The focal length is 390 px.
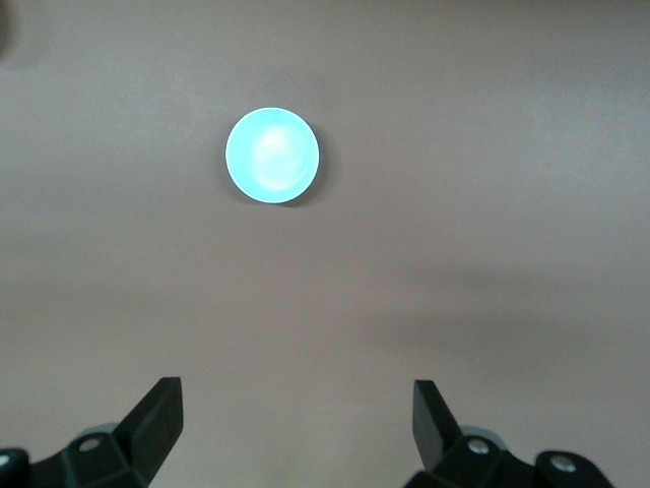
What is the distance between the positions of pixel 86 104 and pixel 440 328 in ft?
1.921

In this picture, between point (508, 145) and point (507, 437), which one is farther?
point (507, 437)

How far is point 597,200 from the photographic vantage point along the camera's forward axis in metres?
0.540

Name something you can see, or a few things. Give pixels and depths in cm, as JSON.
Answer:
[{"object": "blue bowl", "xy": [272, 156], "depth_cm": 53.4}]

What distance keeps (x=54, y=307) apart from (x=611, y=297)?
0.816 meters

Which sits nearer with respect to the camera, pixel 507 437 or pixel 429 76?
pixel 429 76

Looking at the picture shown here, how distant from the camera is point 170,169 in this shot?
0.543m

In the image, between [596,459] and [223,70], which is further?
[596,459]

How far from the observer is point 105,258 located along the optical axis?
565 mm

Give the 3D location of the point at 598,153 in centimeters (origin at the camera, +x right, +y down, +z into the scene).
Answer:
(36.9, -12.6, 53.0)

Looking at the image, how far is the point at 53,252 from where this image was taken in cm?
56.4

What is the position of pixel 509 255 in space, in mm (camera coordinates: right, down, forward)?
(257, 14, 554)

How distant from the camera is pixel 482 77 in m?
0.517

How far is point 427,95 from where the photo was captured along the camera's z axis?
52.2cm

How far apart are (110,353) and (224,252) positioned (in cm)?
23.8

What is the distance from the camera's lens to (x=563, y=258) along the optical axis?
554 mm

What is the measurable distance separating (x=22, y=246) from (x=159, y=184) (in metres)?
0.225

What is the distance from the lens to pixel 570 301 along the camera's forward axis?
56.3 cm
